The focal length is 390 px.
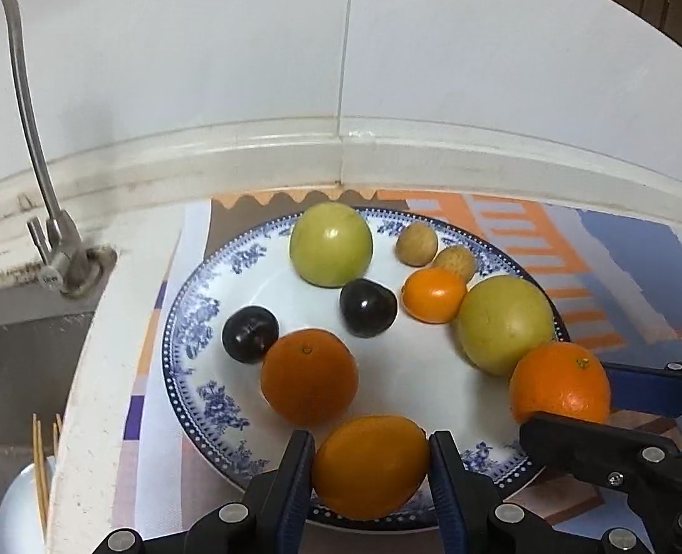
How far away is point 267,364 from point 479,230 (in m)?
0.22

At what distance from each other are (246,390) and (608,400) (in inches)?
5.85

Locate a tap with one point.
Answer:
(24, 106)

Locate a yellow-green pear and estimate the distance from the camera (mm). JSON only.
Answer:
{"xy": [503, 326], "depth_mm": 159}

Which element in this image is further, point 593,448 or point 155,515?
point 155,515

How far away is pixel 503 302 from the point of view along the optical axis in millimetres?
163

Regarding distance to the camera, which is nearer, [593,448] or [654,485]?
[654,485]

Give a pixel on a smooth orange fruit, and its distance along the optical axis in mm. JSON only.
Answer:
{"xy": [370, 467], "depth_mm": 92}

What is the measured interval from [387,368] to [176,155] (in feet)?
0.82

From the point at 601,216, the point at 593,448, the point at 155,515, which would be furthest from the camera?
the point at 601,216

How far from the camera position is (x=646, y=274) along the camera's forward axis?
0.28 meters

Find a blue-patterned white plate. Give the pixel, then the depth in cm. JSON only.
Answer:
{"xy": [199, 319], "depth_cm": 19.2}

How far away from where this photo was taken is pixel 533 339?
0.16m

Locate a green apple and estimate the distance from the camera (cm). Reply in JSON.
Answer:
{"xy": [331, 244], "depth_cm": 20.7}

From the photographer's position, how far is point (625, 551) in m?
0.04

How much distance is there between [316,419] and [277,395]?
0.061ft

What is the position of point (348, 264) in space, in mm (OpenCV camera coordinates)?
(4, -7, 212)

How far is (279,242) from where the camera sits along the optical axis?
249 mm

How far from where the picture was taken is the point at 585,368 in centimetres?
10.9

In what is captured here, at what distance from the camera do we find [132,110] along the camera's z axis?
27.0cm

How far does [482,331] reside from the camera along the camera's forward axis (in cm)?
16.4

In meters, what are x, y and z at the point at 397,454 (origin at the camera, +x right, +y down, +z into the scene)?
(0.015, 0.048, 0.096)
